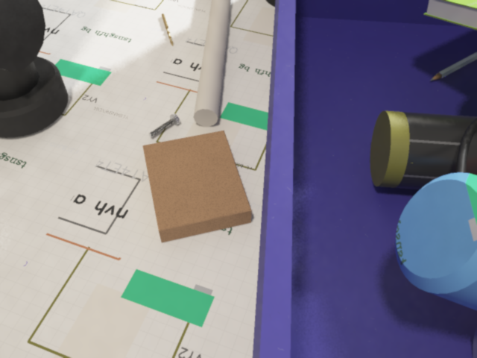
What's the as-the-crow-flies distance from the bolt @ <172, 120> to the box @ <195, 186>?
9.9 cm
Estimate the real-world distance between the surface at <118, 152> and the surface at <426, 66>.
36.5 cm
From the camera, how far is the box @ <195, 186>?
39.7 cm
Can you estimate how far the surface at <197, 167> is from the surface at <62, 89>?
17.8 cm
Taking 60 cm as the threshold, is the bolt @ <172, 120> beyond it from the camera? Answer yes or no.
No
Camera distance of the surface at <426, 66>?
52.9 cm
